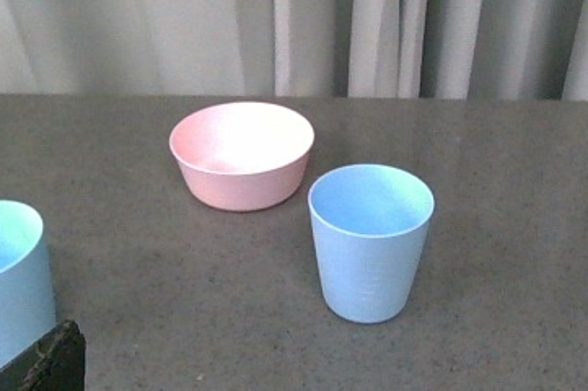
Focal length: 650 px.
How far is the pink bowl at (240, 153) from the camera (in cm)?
54.7
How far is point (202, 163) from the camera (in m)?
0.575
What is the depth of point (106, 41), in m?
0.707
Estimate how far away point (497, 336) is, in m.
0.412
